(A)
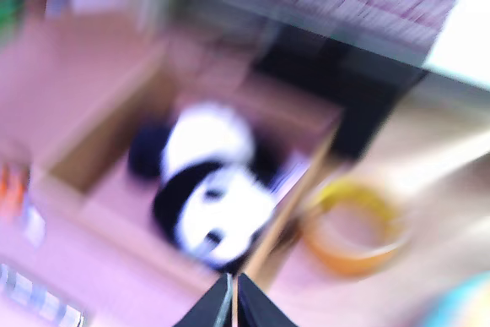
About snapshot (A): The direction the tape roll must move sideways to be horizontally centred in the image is left.
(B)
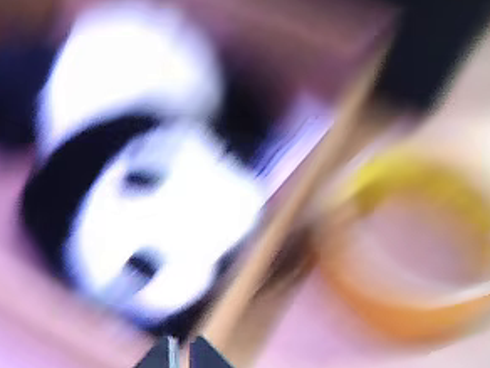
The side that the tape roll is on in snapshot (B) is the right.
